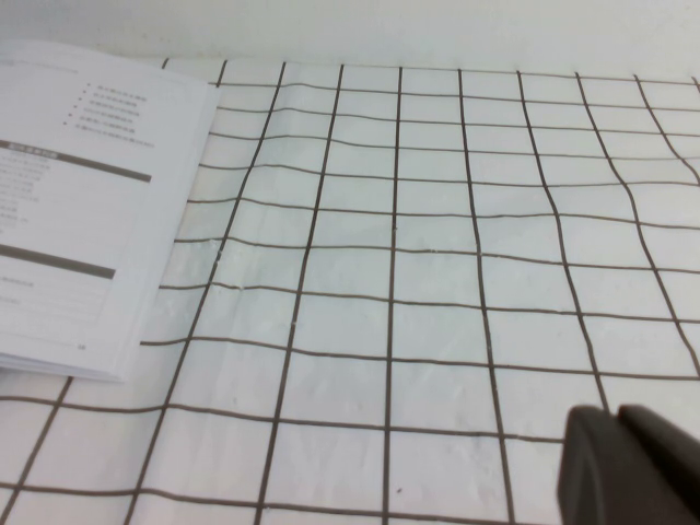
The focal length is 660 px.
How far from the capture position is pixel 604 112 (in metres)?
0.507

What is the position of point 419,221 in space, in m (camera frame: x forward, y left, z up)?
(0.398, -0.043, 0.033)

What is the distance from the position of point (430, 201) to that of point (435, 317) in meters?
0.100

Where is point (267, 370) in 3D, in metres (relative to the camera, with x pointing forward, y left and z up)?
(0.309, 0.037, -0.044)

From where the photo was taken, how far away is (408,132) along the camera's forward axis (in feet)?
1.545

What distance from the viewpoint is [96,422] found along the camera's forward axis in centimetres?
28.4

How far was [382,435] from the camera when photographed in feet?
0.943

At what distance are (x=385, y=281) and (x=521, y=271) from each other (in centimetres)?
7.8

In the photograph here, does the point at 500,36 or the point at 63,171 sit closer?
the point at 63,171

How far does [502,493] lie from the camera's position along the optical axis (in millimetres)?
272

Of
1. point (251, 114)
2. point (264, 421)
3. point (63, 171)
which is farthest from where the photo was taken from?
point (251, 114)

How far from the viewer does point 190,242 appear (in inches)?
14.67

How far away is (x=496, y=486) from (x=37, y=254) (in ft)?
0.802

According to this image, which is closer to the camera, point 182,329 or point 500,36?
point 182,329

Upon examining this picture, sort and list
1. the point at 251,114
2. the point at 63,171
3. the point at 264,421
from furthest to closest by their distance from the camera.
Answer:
the point at 251,114 → the point at 63,171 → the point at 264,421

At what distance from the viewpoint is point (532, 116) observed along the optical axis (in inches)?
19.56

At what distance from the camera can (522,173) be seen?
1.452 ft

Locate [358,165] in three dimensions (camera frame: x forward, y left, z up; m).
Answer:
(0.438, -0.007, 0.074)

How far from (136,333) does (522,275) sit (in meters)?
0.206

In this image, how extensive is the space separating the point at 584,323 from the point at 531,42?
28.4 cm

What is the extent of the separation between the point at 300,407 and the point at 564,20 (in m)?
0.392

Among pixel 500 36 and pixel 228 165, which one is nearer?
pixel 228 165

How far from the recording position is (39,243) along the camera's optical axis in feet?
1.114
